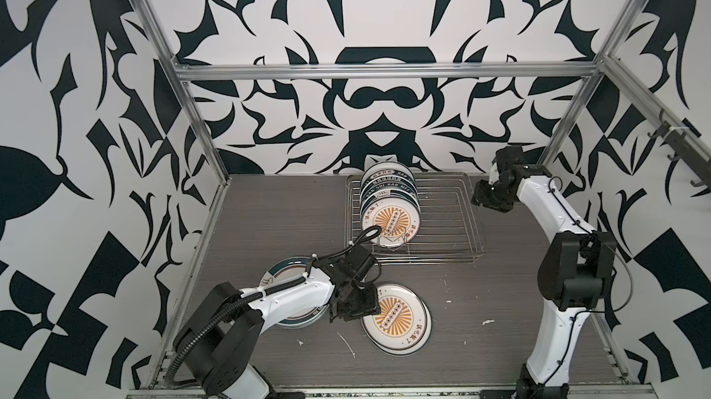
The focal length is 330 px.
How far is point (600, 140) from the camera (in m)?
0.954
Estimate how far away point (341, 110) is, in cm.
106.7
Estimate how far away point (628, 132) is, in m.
0.843
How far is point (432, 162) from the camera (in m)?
1.232
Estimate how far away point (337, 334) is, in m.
0.869
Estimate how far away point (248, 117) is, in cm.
108.0
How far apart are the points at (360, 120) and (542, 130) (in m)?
0.617
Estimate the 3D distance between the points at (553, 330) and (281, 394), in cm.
60.2
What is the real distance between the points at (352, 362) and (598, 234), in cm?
61.0
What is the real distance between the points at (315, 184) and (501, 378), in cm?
76.0
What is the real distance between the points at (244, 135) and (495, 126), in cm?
85.2
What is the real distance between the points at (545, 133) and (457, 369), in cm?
83.2
